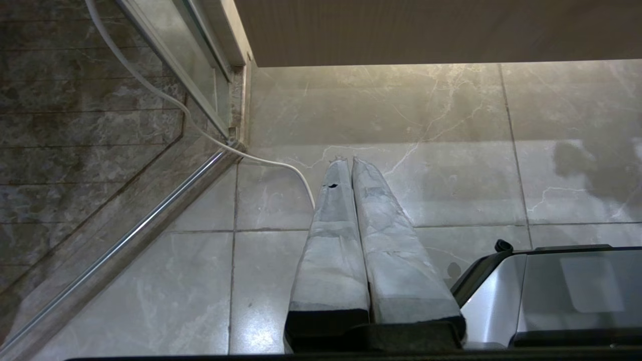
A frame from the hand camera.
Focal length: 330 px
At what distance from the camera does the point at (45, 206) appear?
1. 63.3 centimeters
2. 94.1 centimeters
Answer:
1.
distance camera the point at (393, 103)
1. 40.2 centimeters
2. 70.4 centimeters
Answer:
2.
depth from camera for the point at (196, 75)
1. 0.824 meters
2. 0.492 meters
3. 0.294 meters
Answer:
2.
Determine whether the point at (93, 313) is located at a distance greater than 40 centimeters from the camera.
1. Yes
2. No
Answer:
1.
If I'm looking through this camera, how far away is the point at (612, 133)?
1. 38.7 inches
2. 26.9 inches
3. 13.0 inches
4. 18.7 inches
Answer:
2.
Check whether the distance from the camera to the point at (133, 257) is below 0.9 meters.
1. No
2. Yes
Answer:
2.
